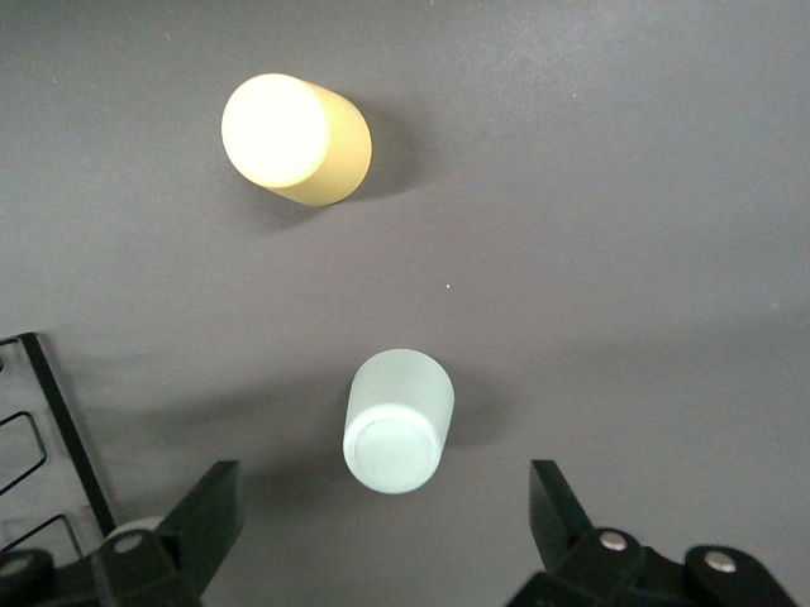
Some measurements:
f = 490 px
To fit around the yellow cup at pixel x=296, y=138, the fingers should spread 0.06 meters.
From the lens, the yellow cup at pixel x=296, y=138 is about 0.25 meters away.
